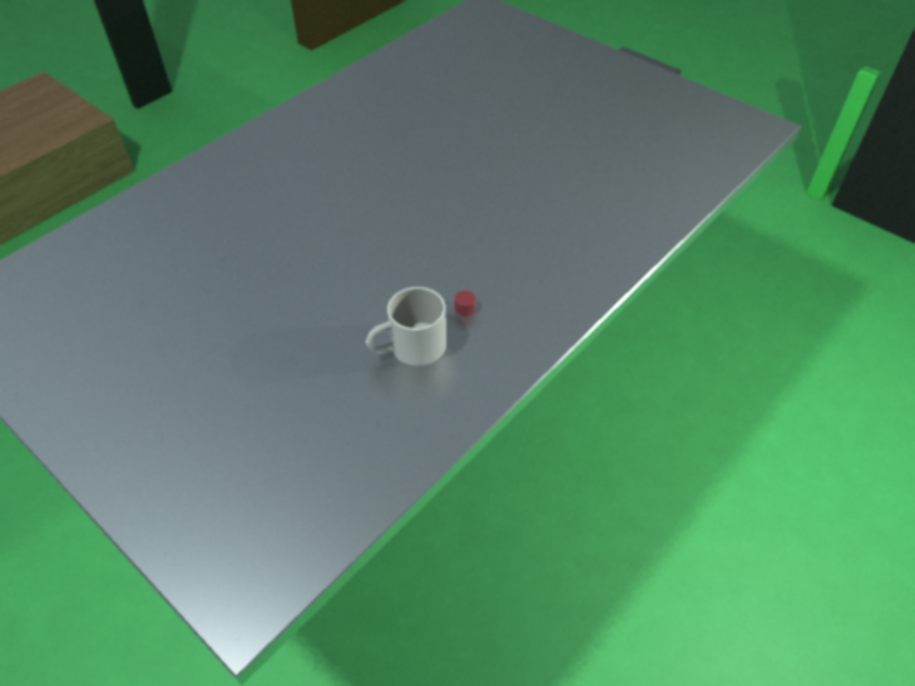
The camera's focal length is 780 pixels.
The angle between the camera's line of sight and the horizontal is 50°.
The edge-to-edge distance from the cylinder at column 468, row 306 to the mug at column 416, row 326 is 40mm.
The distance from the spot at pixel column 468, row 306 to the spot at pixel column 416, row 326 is 79mm.
